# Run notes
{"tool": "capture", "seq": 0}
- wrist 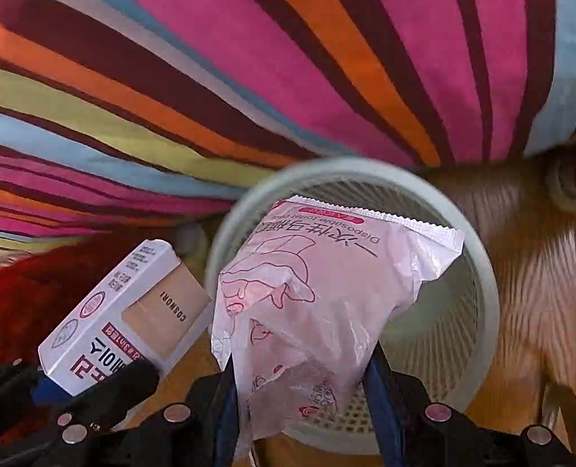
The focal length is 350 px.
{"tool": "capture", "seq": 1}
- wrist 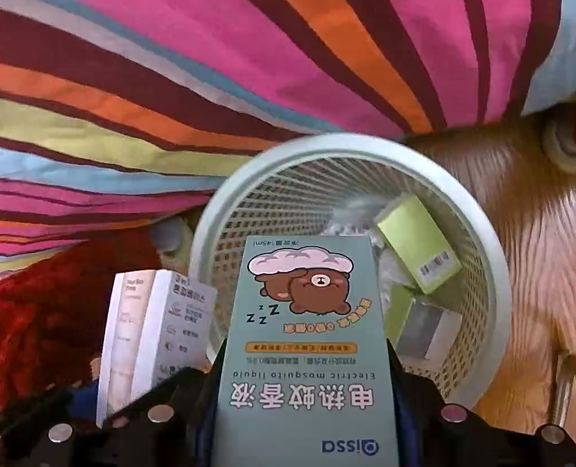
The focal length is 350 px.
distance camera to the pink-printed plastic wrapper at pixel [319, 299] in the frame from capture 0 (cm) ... 9.5
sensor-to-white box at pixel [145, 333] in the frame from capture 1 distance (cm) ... 13.8
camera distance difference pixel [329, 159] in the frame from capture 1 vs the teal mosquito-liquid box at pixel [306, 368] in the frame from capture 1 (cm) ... 15.3
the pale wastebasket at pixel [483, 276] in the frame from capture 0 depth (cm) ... 20.7
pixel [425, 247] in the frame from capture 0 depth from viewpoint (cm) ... 11.9
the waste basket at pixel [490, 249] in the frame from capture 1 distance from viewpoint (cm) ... 18.6
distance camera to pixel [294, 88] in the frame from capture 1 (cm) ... 14.2
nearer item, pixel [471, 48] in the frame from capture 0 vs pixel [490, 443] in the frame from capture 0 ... pixel [490, 443] in the frame from capture 0
